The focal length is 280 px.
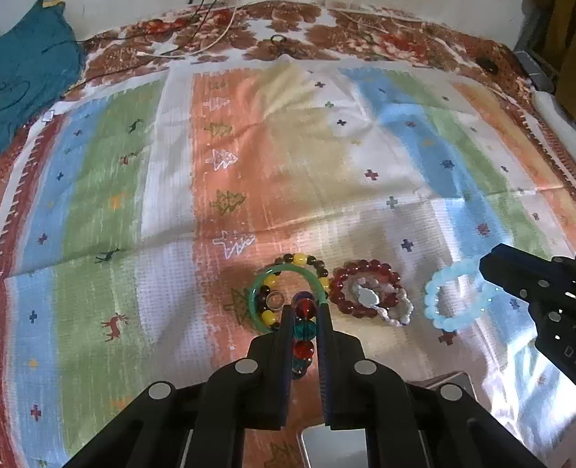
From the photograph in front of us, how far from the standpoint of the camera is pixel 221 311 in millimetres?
250

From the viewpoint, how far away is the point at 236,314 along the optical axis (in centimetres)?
25.0

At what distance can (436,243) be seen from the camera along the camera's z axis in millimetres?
302

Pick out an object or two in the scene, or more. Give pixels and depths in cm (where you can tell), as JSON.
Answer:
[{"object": "yellow-and-brown strand", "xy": [300, 261]}, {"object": "striped cloth", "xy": [322, 151], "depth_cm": 37.0}, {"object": "dark red bracelet", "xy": [366, 288]}, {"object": "teal garment", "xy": [18, 79]}, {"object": "pale blue bracelet", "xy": [454, 297]}]

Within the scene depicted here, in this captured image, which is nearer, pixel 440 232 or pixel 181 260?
pixel 181 260

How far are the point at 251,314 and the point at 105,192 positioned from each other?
0.831ft

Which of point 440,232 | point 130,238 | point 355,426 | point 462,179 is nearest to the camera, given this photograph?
point 355,426

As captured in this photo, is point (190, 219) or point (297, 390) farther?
point (190, 219)

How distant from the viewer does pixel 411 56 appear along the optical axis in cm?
63.2

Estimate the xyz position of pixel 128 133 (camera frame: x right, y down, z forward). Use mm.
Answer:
(-257, -163, 374)

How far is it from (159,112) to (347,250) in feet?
1.218

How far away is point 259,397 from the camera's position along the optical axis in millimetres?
67

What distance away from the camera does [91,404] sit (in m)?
0.180

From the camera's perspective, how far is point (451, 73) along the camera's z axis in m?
0.629

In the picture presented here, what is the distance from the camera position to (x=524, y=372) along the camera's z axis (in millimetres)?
215

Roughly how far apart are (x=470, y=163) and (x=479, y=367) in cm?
34.5

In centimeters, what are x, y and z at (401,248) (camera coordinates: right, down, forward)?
(13.0, 1.6, 30.1)

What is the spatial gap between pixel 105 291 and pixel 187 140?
234 millimetres
